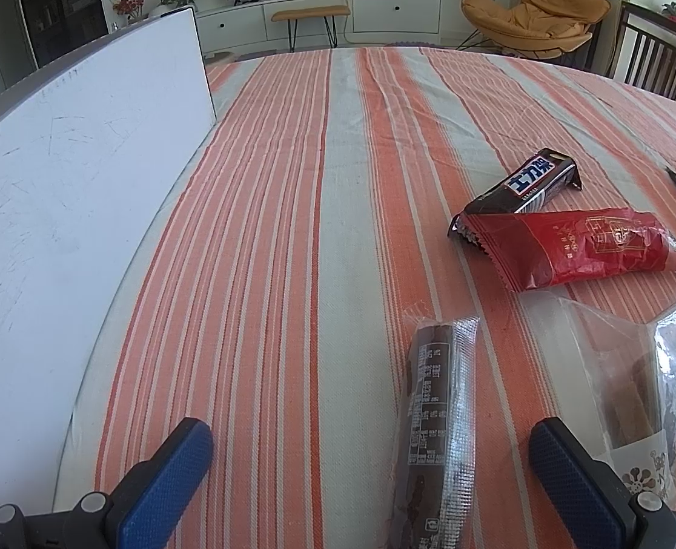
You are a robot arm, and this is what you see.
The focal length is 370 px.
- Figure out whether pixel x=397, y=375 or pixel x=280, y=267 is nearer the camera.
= pixel x=397, y=375
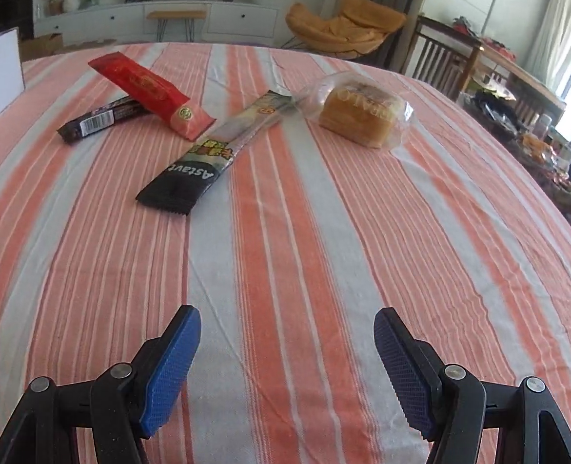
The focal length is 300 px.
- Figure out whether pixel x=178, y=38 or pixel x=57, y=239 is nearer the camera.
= pixel x=57, y=239
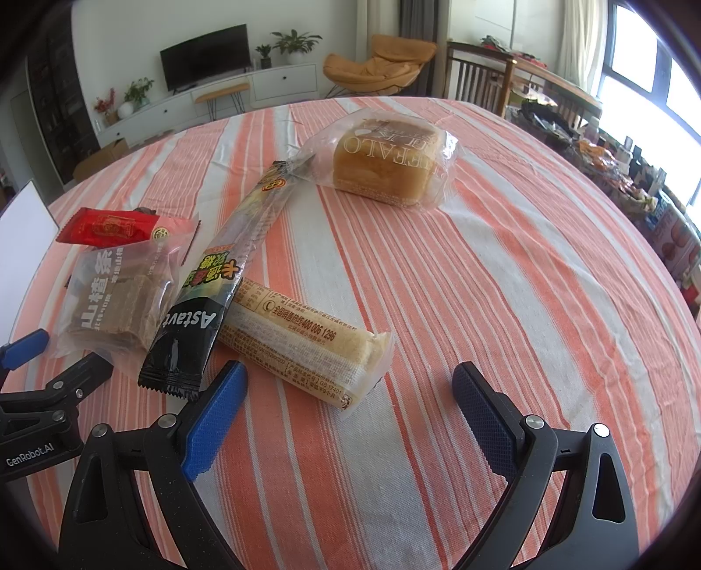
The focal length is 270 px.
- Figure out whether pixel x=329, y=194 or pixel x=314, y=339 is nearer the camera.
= pixel x=314, y=339
